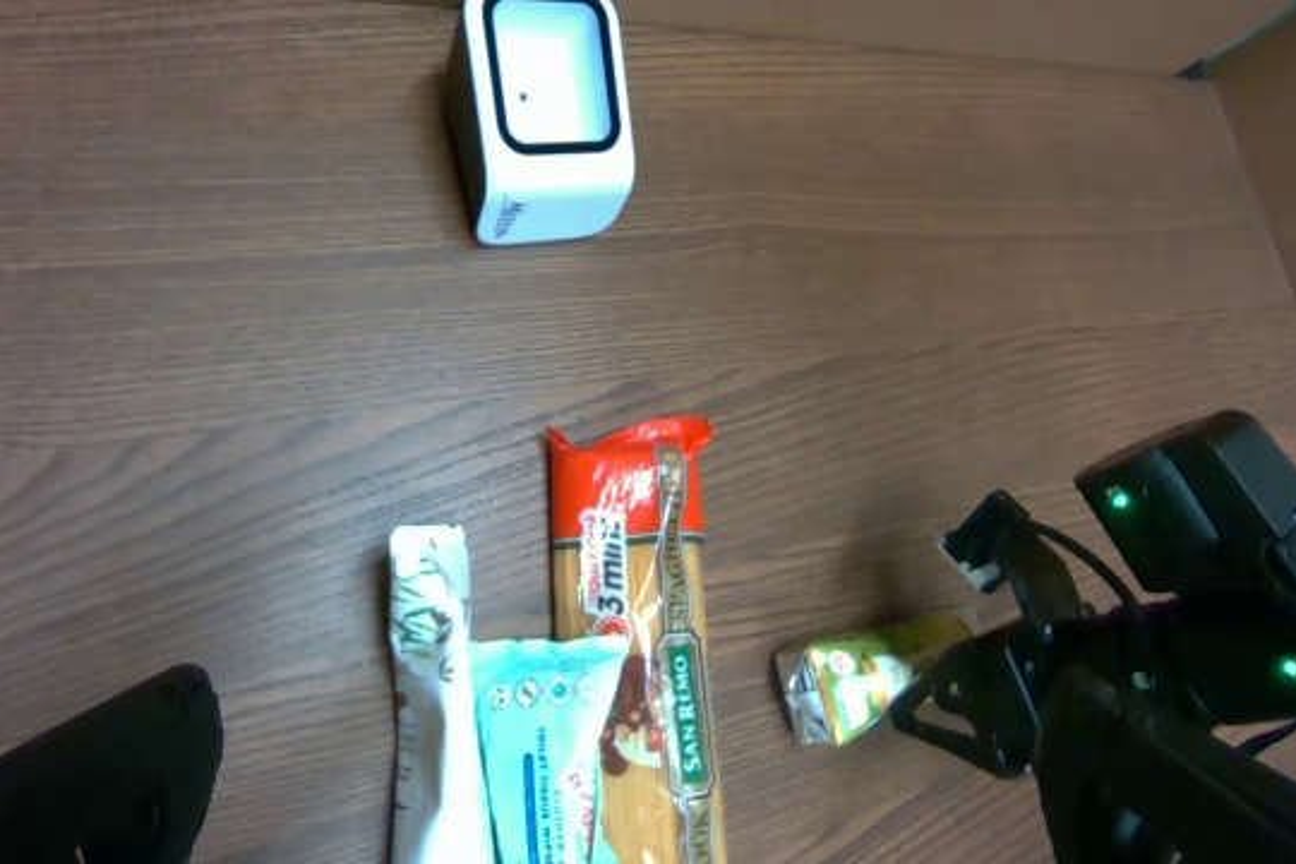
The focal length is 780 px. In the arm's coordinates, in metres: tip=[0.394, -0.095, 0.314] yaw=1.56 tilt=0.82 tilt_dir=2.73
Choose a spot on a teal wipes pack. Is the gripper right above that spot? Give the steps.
Teal wipes pack: pixel (546, 682)
Where the gripper would land: (354, 665)
Offset right in the picture ≈ 0.086 m
Offset up in the picture ≈ -0.007 m
Picture right, in the arm's axes = (cos(yaw), sin(yaw)) = (cos(1.56), sin(1.56)) = (0.011, 1.000)
Picture up, in the arm's axes = (-sin(yaw), cos(yaw)) = (-1.000, 0.011)
Move = offset right × picture right + offset up × picture up = 0.086 × (0.011, 1.000) + (-0.007) × (-1.000, 0.011) = (0.008, 0.086) m
New position = tip + move = (0.394, -0.095) + (0.008, 0.086) = (0.402, -0.009) m
Distance to move = √(0.008² + 0.086²) = 0.086 m
Lined up (within 0.02 m)? 0.086 ≥ 0.02, so no
